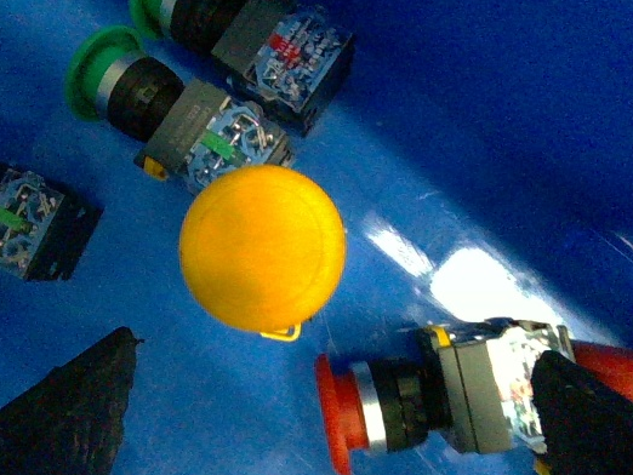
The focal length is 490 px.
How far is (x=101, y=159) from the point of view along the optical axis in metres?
0.19

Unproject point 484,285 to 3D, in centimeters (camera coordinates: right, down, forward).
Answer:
(6.1, 1.7, 17.9)

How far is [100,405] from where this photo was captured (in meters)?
0.08

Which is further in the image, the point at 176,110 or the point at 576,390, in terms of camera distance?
the point at 176,110

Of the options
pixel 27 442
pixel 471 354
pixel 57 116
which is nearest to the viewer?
pixel 27 442

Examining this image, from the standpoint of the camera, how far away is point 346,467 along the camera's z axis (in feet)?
0.48

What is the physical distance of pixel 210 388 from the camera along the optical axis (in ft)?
0.58

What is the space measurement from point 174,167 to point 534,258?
131 mm

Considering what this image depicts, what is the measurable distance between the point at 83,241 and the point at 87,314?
0.03 meters

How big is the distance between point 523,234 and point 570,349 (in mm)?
46

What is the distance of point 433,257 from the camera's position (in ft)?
0.59

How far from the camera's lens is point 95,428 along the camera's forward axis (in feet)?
0.25

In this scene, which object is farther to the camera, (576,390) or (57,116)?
(57,116)

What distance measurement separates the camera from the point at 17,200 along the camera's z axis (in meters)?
0.16

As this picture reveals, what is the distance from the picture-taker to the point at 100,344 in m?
0.09

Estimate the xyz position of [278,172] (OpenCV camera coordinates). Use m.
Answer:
(-0.008, -0.014, 0.106)

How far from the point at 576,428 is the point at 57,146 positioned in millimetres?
201

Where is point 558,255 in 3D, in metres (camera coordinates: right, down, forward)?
(0.087, 0.006, 0.179)

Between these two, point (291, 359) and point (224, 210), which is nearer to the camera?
point (224, 210)

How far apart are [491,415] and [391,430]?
0.03m

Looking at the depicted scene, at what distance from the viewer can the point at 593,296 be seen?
17.6 cm

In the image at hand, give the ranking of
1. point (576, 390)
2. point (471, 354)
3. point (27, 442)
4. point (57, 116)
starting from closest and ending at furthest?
point (27, 442), point (576, 390), point (471, 354), point (57, 116)

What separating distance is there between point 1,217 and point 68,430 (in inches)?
4.81
